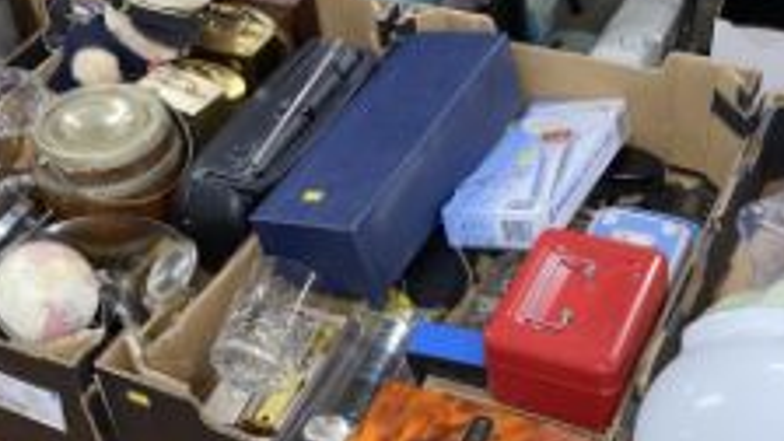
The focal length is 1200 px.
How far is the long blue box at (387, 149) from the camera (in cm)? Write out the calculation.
Edge pixels: (500, 32), (316, 283)
True size ≈ 31.6 cm
Size in the image = √((500 − 316)² + (283 − 32)²) = 311 px
Depth = focal length × true size / size in the image = 1200 × 31.6 / 311 = 121.9 cm
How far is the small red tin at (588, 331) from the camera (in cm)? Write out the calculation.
Edge pixels: (609, 238), (530, 412)
True size ≈ 16.4 cm
Size in the image = √((609 − 530)² + (412 − 238)²) = 191 px
Depth = focal length × true size / size in the image = 1200 × 16.4 / 191 = 103.0 cm
